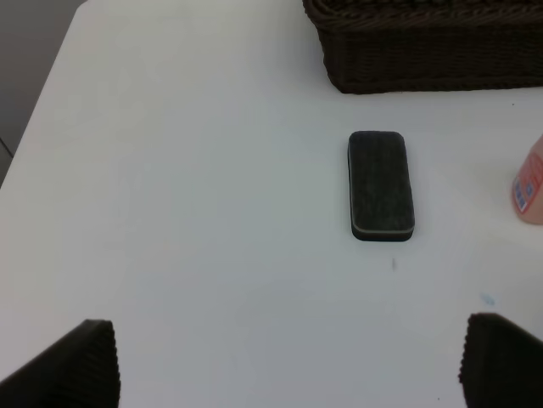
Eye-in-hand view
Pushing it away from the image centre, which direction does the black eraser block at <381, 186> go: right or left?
Right
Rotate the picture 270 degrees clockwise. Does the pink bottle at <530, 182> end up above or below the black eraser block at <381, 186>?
Above
